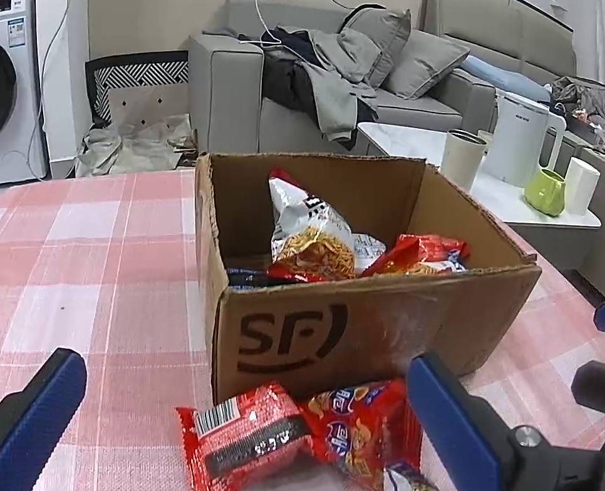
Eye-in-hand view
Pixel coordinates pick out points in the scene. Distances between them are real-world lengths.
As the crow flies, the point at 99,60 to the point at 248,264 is 240 cm.
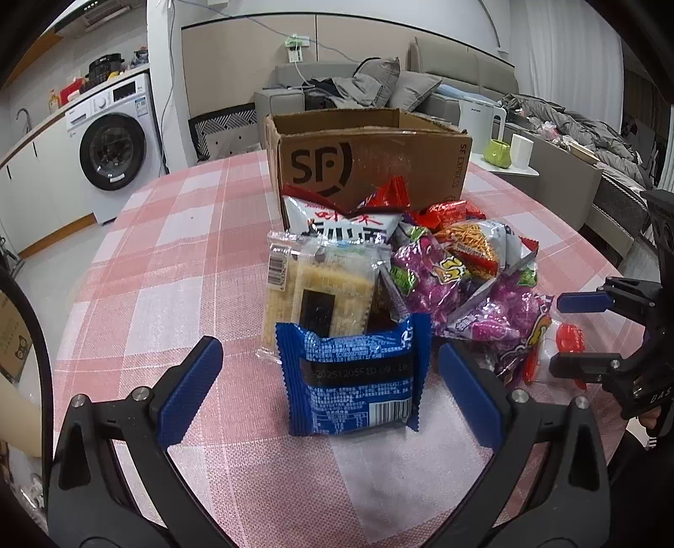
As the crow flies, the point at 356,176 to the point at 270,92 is 186 cm.
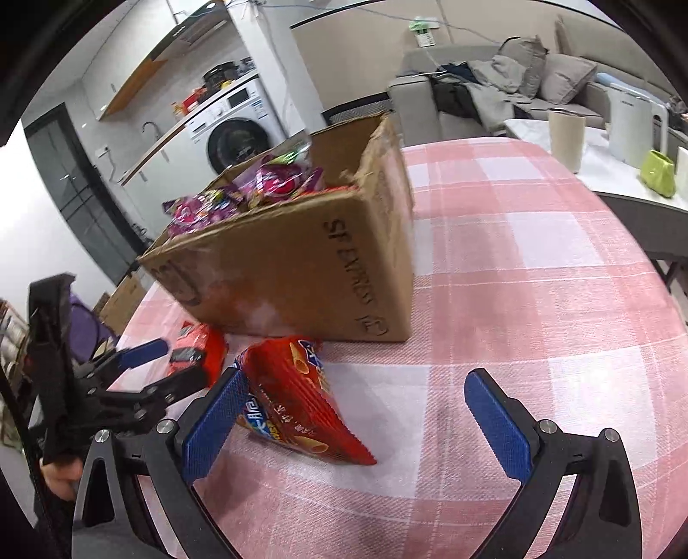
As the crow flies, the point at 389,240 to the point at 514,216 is 18 cm.
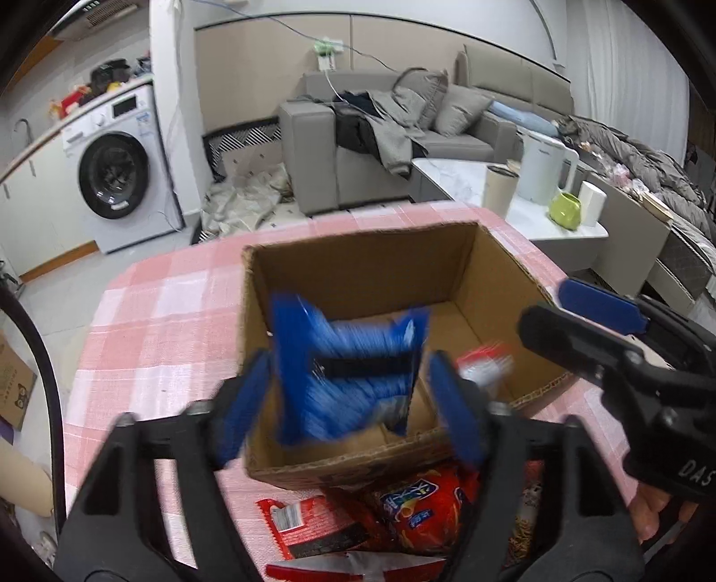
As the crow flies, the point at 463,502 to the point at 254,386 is 17 cm.
